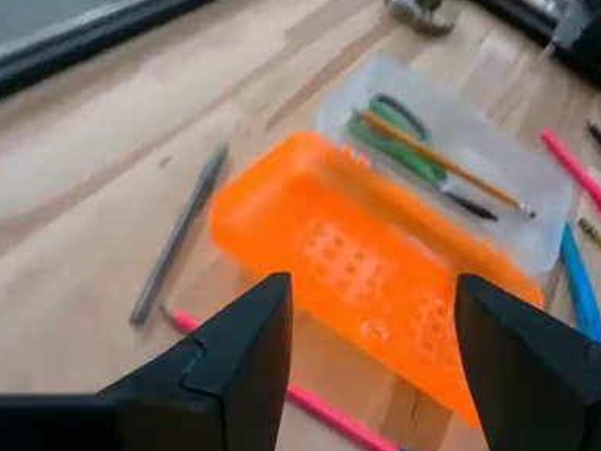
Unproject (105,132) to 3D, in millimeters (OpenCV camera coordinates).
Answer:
(-138, -67, 369)

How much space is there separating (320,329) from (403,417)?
0.239 ft

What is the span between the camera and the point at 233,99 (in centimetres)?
43.0

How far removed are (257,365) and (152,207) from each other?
284 mm

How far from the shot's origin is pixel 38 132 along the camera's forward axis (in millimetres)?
352

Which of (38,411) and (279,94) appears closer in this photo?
(38,411)

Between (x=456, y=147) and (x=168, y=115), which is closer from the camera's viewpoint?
(x=168, y=115)

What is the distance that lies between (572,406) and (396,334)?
10.42 inches

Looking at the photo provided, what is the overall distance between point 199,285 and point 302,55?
0.278 m

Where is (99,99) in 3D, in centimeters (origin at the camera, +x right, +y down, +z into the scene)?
(-14.9, -9.4, 38.5)

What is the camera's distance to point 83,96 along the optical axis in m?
0.383

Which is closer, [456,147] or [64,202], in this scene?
[64,202]

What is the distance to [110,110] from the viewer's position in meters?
0.382

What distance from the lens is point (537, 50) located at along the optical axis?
0.669m

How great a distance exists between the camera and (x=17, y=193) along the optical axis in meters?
0.321

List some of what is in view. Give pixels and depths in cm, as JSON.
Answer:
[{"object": "pink pen", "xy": [349, 426], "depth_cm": 28.9}]

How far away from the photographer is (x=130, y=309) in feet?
0.978

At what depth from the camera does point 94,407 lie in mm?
35
